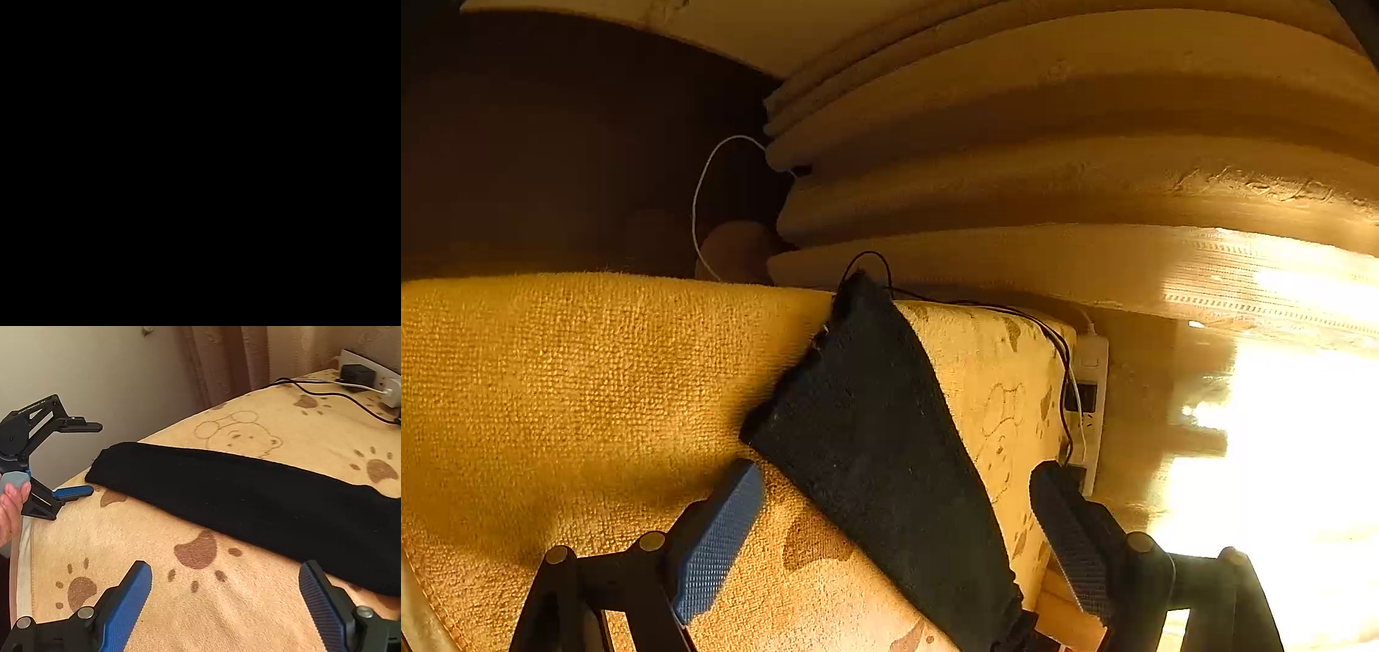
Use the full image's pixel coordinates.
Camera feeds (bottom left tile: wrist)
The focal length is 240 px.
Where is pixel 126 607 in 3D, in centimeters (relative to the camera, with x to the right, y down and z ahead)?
(-3.0, 4.5, 8.1)

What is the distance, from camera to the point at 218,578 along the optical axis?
0.185 m

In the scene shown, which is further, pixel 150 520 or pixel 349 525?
pixel 150 520

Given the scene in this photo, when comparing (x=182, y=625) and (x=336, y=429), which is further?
(x=336, y=429)

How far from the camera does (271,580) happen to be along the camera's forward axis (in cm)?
17.2

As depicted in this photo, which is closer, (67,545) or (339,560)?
(339,560)

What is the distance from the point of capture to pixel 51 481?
0.809 metres

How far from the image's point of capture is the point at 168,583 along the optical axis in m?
0.192

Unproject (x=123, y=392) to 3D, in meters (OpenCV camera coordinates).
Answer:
(-0.273, -0.330, 0.747)

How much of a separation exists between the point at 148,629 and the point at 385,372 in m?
0.487

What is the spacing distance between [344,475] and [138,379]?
73.8 cm

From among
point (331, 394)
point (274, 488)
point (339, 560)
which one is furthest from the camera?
point (331, 394)

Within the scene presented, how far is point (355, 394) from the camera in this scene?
1.009ft

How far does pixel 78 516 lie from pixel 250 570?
221 millimetres

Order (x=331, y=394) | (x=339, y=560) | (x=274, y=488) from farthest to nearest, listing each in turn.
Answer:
(x=331, y=394) > (x=274, y=488) > (x=339, y=560)

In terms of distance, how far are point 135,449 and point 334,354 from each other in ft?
1.471

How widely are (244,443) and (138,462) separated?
0.136 m

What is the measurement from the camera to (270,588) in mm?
167

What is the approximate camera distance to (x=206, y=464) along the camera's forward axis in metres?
0.266

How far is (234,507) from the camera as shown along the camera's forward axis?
221mm

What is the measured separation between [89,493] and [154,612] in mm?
184

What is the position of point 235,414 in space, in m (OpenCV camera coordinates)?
(0.049, -0.108, 0.330)

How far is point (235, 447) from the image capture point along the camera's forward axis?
283mm
